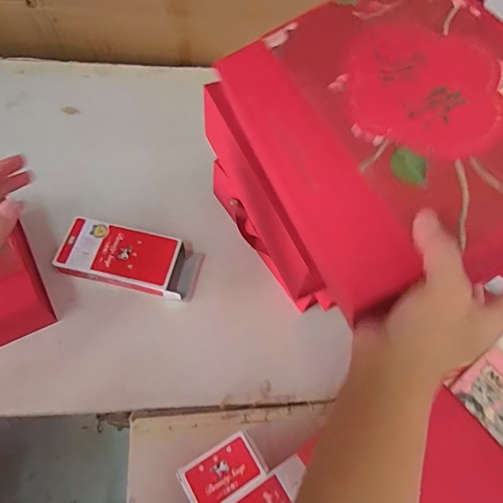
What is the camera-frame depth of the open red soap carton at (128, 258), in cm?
65.9
